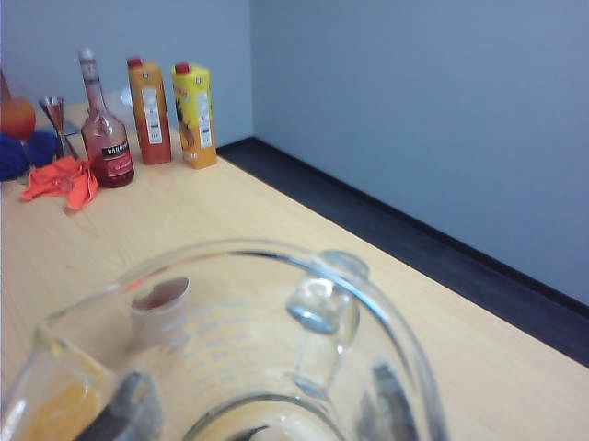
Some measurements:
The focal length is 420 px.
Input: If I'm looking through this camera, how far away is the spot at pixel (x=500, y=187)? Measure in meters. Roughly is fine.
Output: 1.76m
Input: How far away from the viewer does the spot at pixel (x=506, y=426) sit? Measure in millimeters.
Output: 535mm
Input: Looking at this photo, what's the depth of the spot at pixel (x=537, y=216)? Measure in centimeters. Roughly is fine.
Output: 170cm
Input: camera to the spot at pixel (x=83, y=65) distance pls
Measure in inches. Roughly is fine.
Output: 33in
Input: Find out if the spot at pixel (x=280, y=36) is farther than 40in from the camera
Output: yes
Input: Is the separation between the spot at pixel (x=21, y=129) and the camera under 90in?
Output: yes
